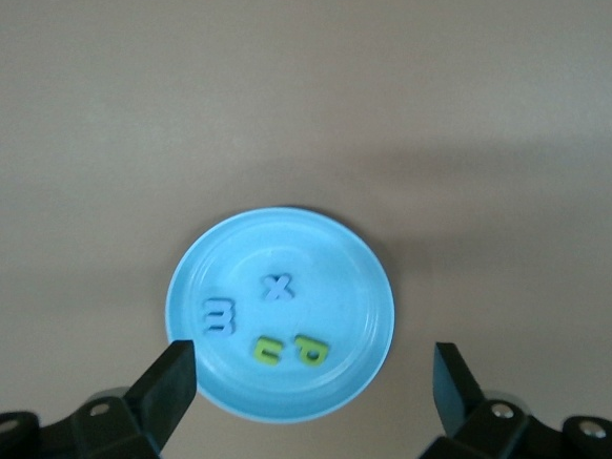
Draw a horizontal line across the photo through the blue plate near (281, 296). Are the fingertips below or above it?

below

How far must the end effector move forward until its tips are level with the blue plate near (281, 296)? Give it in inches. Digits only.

8

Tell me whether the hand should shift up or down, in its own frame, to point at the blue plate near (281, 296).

down

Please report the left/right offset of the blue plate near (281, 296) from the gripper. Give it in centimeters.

left by 4

